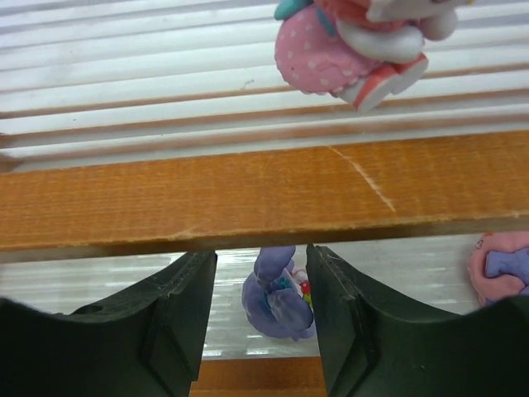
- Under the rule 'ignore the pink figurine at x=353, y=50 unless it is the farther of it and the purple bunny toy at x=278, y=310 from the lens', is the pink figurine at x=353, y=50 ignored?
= yes
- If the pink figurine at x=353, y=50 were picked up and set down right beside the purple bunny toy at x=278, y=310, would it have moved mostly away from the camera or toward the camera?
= away from the camera
